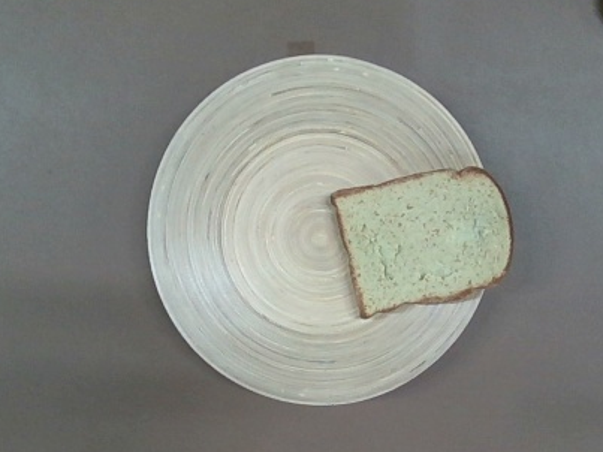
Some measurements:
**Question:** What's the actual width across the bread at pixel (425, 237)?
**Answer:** 5.5 in

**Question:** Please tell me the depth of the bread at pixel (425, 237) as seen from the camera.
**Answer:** 19.3 in

